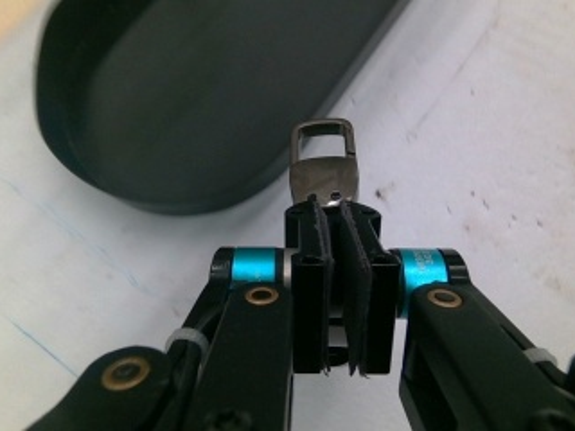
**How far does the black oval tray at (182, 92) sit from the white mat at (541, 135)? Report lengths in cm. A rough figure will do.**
21

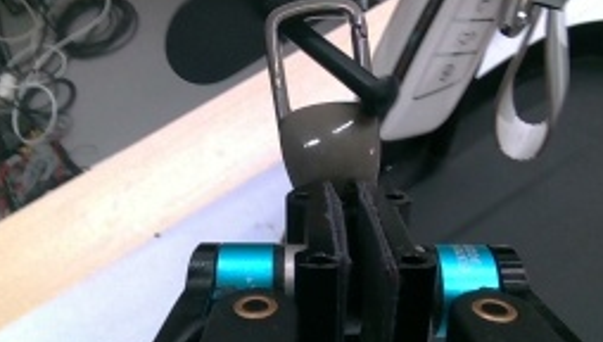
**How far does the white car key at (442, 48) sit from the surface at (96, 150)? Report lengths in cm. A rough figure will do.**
114

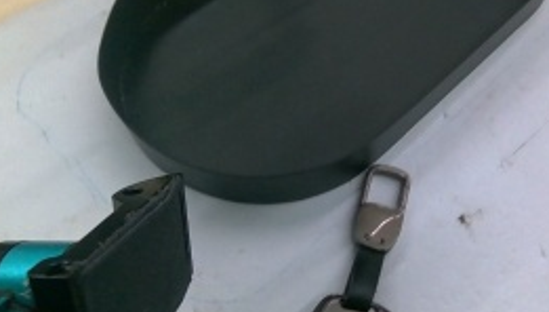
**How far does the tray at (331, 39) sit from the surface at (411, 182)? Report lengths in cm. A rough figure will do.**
9

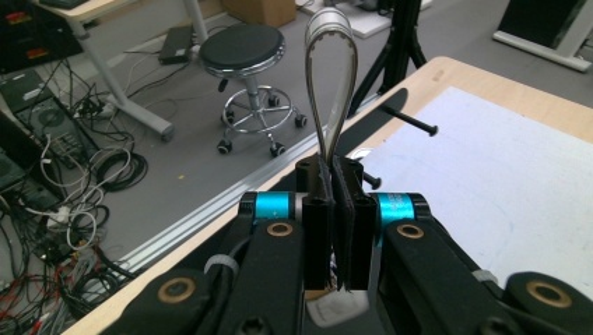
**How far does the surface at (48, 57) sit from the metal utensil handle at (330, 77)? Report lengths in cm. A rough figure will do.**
190

